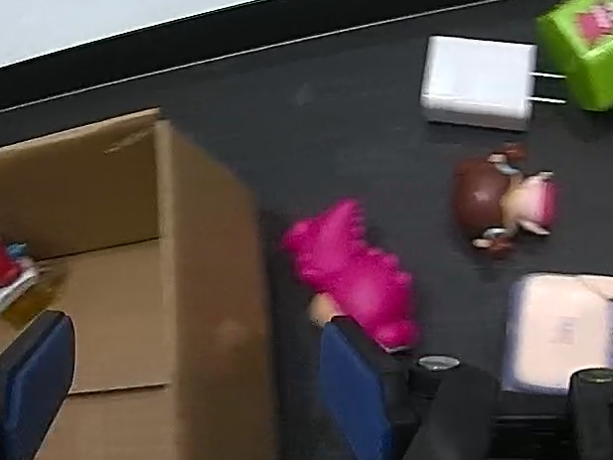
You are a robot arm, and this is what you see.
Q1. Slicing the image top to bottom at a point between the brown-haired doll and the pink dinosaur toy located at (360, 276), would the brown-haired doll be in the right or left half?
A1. right

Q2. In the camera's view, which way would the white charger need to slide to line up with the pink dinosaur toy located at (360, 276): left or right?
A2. left

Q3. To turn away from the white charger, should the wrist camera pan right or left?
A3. left

